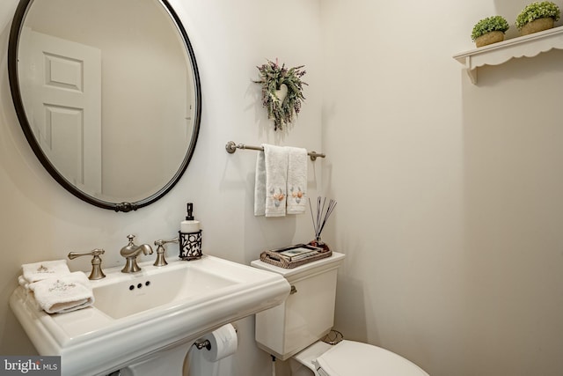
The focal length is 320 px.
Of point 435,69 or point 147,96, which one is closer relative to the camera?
point 147,96

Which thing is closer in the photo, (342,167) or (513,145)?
(513,145)

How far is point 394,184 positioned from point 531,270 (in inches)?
25.6

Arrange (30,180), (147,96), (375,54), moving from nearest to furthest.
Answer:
(30,180)
(147,96)
(375,54)

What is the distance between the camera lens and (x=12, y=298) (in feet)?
2.78

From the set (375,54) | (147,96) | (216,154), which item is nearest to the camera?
(147,96)

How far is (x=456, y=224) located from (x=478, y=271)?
0.70 ft

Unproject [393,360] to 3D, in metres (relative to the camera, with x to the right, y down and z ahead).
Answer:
(0.46, 0.71, 1.31)

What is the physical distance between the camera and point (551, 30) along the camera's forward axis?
1.11m

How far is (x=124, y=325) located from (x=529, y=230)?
1.44m

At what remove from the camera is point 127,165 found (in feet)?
3.68

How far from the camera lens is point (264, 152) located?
1445 millimetres

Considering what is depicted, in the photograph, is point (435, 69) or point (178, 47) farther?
point (435, 69)

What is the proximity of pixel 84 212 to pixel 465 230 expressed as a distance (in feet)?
4.94

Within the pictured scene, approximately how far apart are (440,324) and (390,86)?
118 centimetres

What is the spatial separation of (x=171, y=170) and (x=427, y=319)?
135 centimetres

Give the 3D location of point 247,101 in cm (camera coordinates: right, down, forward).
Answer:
(-16, -41, 150)

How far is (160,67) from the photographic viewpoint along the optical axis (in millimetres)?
1200

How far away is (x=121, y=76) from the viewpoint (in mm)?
1105

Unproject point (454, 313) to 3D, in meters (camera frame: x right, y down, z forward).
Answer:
(0.78, 0.57, 1.44)

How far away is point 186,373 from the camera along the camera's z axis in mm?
1205

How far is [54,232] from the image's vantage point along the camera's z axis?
96cm

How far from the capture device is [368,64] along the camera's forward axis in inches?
67.3
